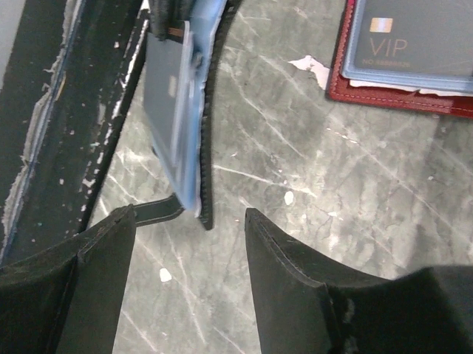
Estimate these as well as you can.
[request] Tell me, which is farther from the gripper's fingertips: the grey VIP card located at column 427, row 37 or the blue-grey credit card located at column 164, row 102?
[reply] the grey VIP card
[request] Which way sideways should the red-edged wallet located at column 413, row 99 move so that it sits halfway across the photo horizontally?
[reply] left
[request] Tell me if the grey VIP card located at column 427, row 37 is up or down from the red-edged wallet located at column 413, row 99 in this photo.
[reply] up
